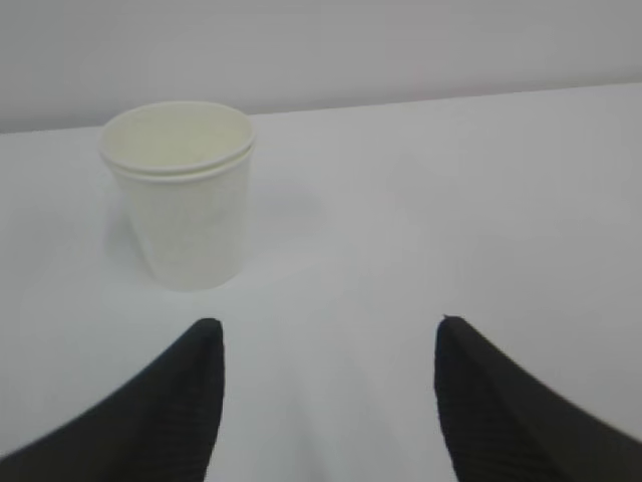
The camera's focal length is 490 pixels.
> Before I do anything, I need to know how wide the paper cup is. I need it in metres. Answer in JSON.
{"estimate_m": 0.060}
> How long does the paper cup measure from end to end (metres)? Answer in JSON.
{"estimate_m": 0.101}
